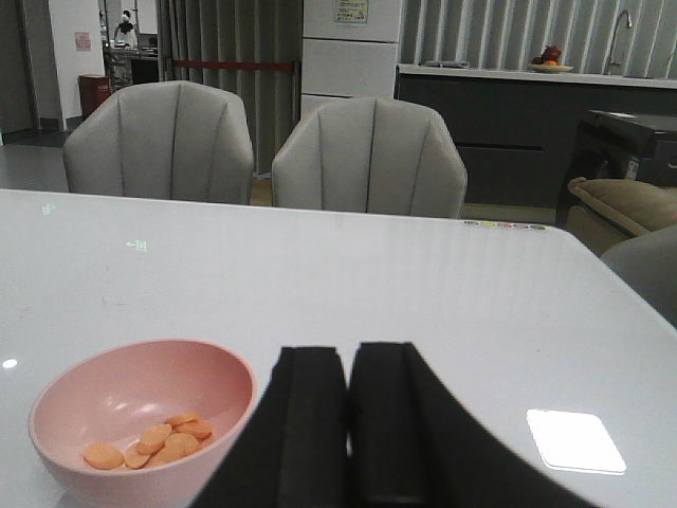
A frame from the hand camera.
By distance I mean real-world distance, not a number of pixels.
1. What distance is there between the point at <358, 202> and the point at <355, 123>? Use a full sentence.
A string stretched from the point at <358, 202> to the point at <355, 123> would measure 0.2 meters.
2. Let me check the distance from the point at <637, 162> to the point at <47, 308>. Use a full sentence.
distance from the point at <637, 162> to the point at <47, 308> is roughly 1.7 meters
3. Which is the closer of the two, the point at <637, 162> or the point at <552, 241>? Use a full sentence.
Between the point at <637, 162> and the point at <552, 241>, the one that comes first in depth is the point at <552, 241>.
